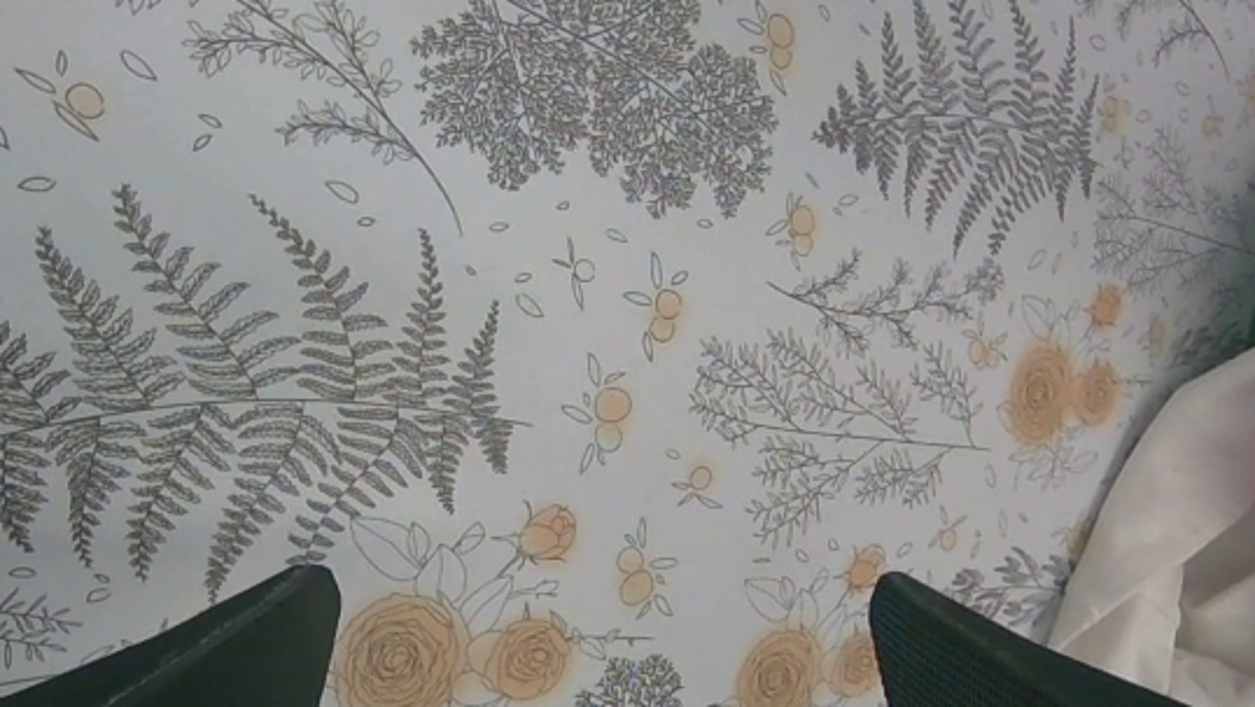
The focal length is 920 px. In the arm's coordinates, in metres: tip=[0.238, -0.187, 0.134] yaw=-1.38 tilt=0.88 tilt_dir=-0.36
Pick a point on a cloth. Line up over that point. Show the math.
Cloth: at (1195, 598)
Spot straight below the gripper: (365, 487)
Error right in the picture ~ 0.375 m
Error up in the picture ~ -0.078 m
Picture right, in the arm's axes = (cos(yaw), sin(yaw)) = (cos(-1.38), sin(-1.38)) = (0.190, -0.982)
Picture up, in the arm's axes = (-sin(yaw), cos(yaw)) = (0.982, 0.190)
Move = error right * picture right + error up * picture up = 0.375 * (0.190, -0.982) + (-0.078) * (0.982, 0.190) = (-0.005, -0.383) m
Goal = tip + move = (0.238, -0.187) + (-0.005, -0.383) = (0.233, -0.570) m
Length of the move = sqrt((-0.005)**2 + (-0.383)**2) = 0.383 m
Already lined up (within 0.02 m)? 0.383 >= 0.02, so no
